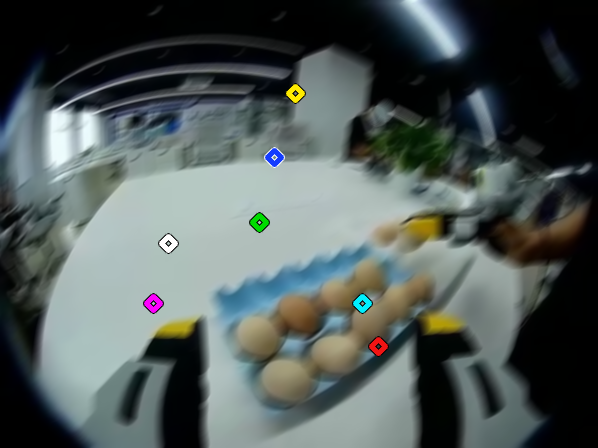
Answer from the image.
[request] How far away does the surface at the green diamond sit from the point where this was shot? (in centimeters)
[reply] 40.5 cm.
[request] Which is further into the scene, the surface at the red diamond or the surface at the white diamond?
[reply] The surface at the white diamond.
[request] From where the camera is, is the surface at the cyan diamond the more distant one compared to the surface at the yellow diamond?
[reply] No.
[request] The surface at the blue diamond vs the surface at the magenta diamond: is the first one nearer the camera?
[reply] No.
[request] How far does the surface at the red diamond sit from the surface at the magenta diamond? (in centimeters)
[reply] 26.6 cm.
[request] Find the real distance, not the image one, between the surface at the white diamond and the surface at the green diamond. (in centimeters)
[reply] 19.1 cm.
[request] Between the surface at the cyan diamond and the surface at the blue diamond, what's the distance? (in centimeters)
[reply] 279.0 cm.
